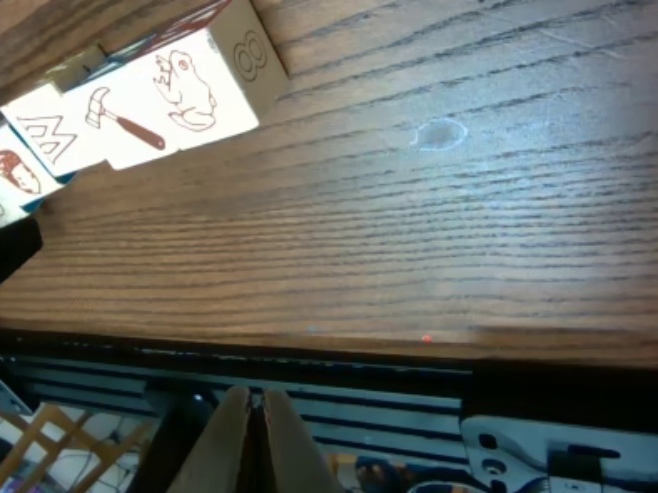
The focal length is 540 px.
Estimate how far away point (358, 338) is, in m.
0.244
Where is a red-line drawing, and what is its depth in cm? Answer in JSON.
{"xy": [182, 87], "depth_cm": 14.9}
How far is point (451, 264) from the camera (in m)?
0.197
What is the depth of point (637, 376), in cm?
18.2
